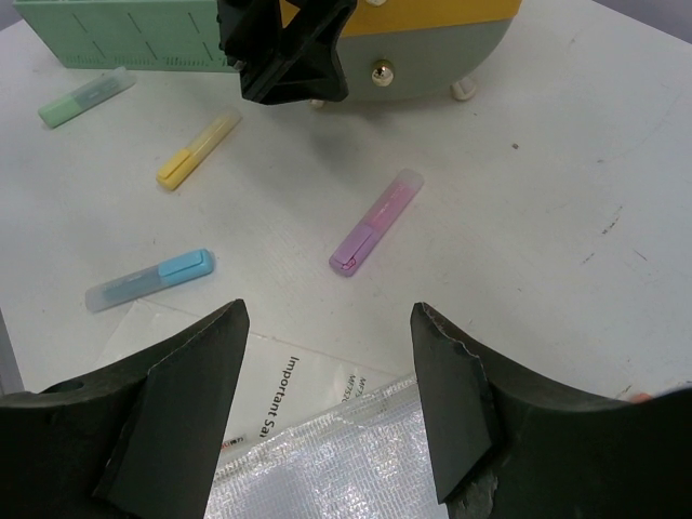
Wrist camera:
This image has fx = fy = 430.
Prompt: Distance, the surface at (13, 335) to the surface at (325, 100)?
(A) 35 cm
(B) 22 cm
(C) 58 cm
(D) 13 cm
Response: (A) 35 cm

Prompt: Distance, the surface at (90, 283) to the surface at (310, 378)?
(A) 15 cm
(B) 24 cm
(C) 9 cm
Response: (B) 24 cm

Prompt: Distance, the surface at (52, 75) to the surface at (274, 316)?
(A) 51 cm
(B) 90 cm
Response: (A) 51 cm

Prompt: In terms of distance from the camera, does the surface at (90, 283) exceed the surface at (310, 378)?
(A) Yes
(B) No
Response: (A) Yes

Prompt: How far from the camera would you say the surface at (13, 335) is?
(A) 79 cm
(B) 39 cm
(C) 55 cm
(D) 27 cm
Response: (B) 39 cm

Prompt: The surface at (217, 260) further away than the surface at (52, 75)?
(A) No
(B) Yes
Response: (A) No

Prompt: Estimate how far from the lens the surface at (274, 316) is.
(A) 9 cm
(B) 35 cm
(C) 5 cm
(D) 18 cm
Response: (B) 35 cm

